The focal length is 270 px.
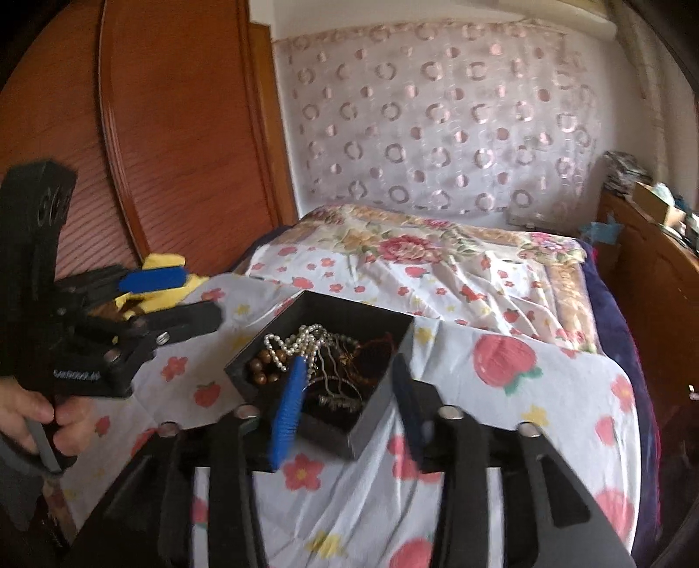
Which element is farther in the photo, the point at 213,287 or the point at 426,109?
the point at 426,109

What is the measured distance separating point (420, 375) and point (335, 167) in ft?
6.775

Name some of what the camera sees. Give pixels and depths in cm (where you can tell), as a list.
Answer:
- black open box (380,404): 20.0 cm
- white pearl necklace (297,341)
- red wooden panel (175,131): 67.7 cm
- yellow plush toy (164,299): 60.1 cm

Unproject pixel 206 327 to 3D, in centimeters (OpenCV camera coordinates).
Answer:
(-7.7, 1.7, 13.1)

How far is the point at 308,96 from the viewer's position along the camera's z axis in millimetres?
1681

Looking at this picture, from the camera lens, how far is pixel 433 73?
1.278 metres

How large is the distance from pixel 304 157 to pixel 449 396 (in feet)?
7.332

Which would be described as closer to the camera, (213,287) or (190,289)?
(213,287)

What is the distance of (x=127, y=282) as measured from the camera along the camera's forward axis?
0.149 meters

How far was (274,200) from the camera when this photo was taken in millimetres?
1277

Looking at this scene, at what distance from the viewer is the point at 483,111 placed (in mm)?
1306

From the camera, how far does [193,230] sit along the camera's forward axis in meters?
0.881

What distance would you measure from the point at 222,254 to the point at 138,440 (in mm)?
951

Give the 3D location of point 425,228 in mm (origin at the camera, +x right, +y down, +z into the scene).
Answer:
(359, -307, 1190)

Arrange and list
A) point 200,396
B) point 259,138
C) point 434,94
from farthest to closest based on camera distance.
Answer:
point 434,94 > point 259,138 > point 200,396

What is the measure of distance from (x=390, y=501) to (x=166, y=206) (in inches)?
39.30

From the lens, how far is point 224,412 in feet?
0.774

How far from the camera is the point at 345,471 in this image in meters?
0.183
